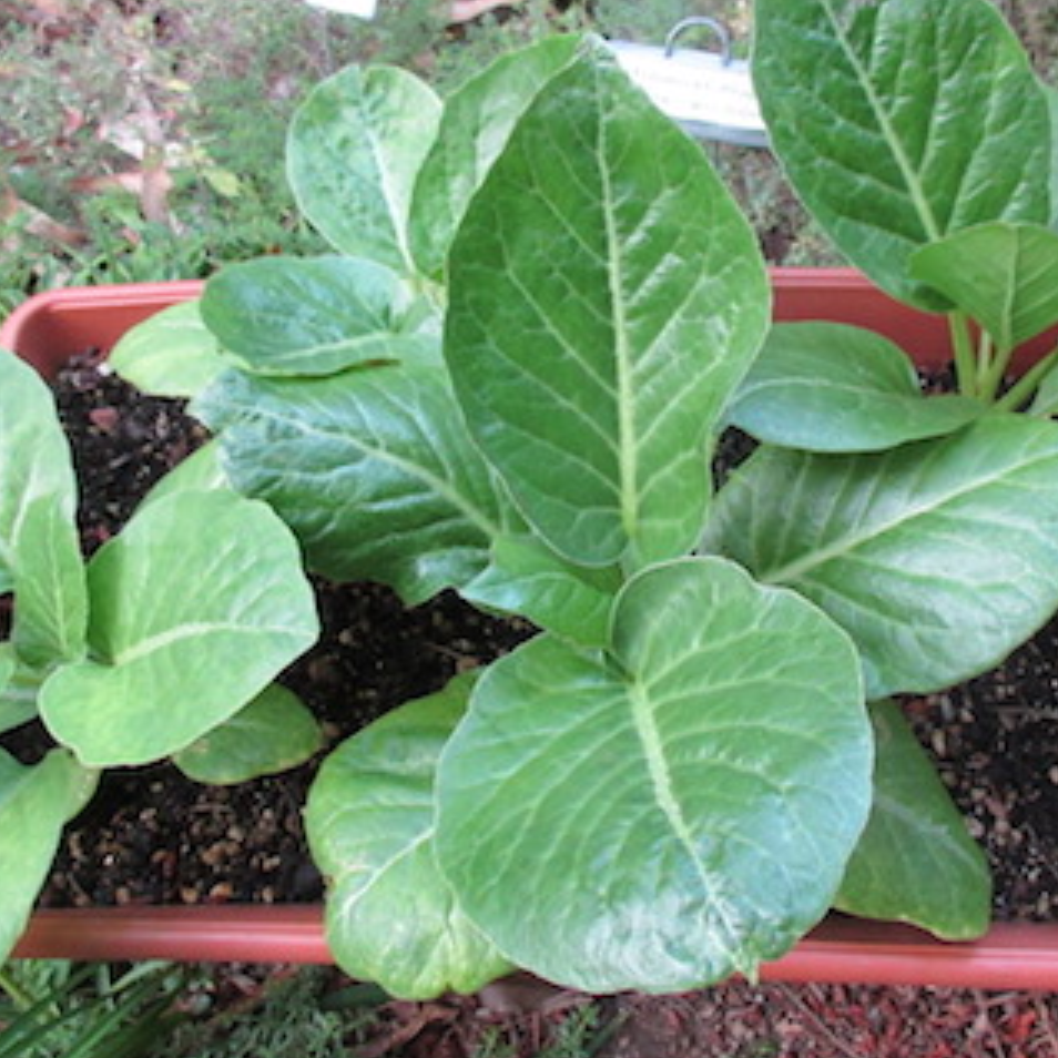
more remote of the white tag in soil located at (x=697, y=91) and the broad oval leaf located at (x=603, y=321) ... white tag in soil
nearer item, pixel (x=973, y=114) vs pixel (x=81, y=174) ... pixel (x=973, y=114)
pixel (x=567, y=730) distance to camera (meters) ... 0.595
